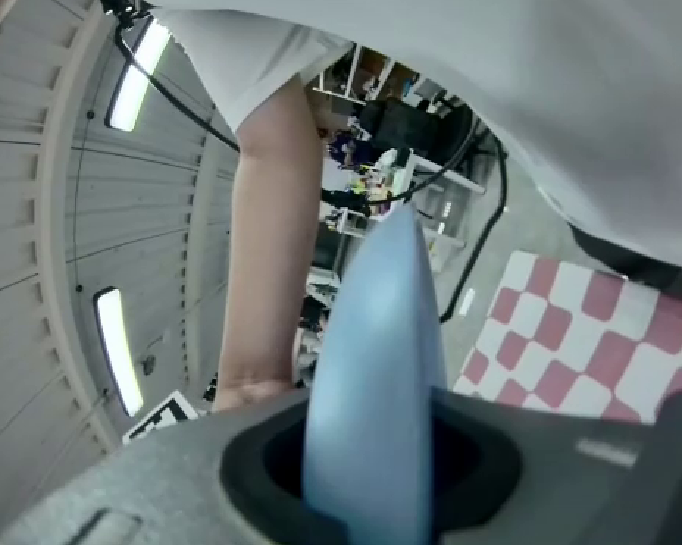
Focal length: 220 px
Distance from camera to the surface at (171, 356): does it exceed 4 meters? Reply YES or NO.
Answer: NO
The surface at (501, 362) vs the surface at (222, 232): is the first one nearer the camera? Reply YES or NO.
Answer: YES
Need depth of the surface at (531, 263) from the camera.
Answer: 0.42 meters
